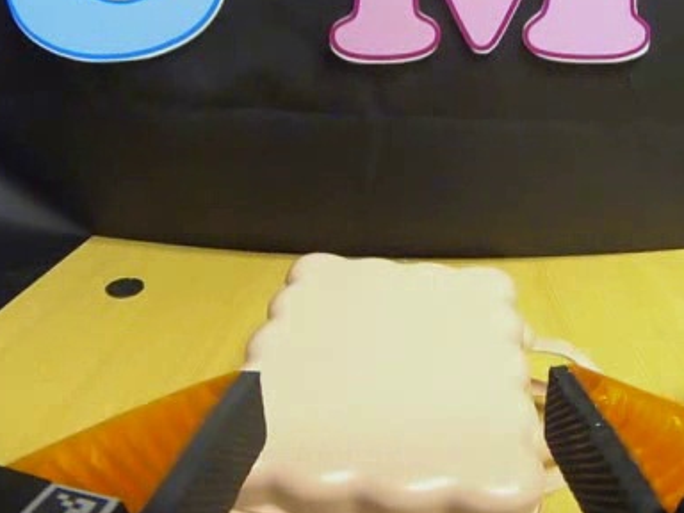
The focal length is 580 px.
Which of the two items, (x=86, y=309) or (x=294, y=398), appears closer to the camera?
(x=294, y=398)

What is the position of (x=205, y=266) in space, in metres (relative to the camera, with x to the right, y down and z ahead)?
(-0.182, 0.021, 0.755)

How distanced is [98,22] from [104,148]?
0.186 metres

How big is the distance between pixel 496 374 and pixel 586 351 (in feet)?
0.828

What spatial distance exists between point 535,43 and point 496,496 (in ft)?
1.624

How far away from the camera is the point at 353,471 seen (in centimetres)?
30.3

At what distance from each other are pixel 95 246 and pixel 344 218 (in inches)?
15.14

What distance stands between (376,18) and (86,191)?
46.4cm

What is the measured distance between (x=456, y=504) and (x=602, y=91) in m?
0.514

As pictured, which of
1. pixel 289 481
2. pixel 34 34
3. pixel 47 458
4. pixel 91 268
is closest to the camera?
pixel 47 458

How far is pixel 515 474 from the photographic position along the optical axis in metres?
0.290

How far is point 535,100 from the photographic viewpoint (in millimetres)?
583

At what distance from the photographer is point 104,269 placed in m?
0.743

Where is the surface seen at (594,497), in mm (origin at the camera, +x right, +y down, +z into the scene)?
(50, 62, 104)

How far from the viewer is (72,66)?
0.597m

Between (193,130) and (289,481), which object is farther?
(193,130)

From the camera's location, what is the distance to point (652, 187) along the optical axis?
631 millimetres

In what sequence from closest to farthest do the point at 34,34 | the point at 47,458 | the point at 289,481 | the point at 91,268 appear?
the point at 47,458
the point at 289,481
the point at 34,34
the point at 91,268

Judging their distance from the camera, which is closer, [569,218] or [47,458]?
[47,458]

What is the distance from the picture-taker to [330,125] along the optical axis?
2.048ft

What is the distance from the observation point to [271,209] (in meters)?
0.706

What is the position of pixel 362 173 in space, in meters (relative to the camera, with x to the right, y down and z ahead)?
(0.024, -0.110, 0.661)

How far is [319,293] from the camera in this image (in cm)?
47.8
